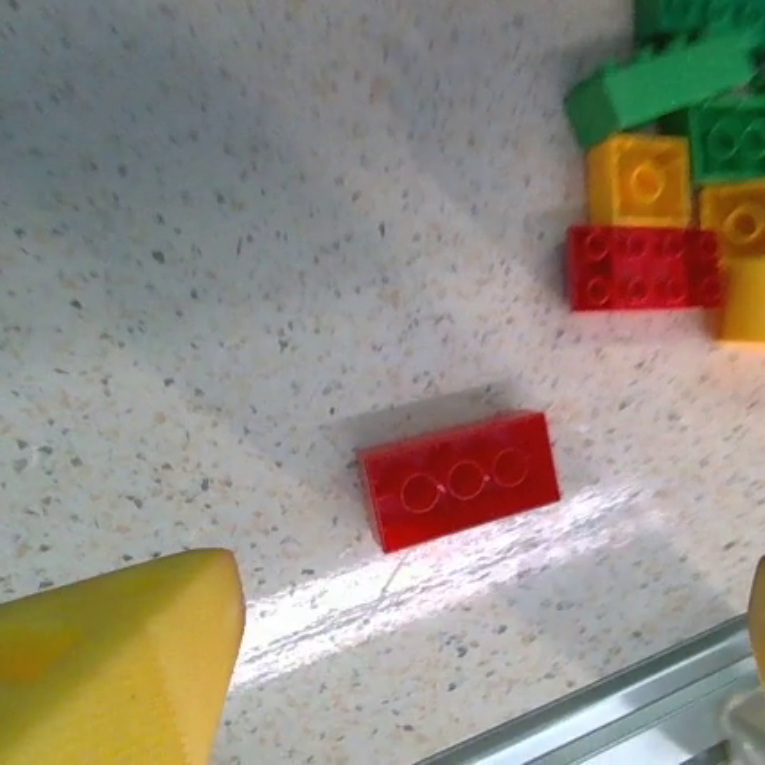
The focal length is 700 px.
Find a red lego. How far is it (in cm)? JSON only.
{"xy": [435, 485], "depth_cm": 22.9}
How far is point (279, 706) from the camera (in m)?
0.232
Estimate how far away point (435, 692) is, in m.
0.250
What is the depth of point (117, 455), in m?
0.217
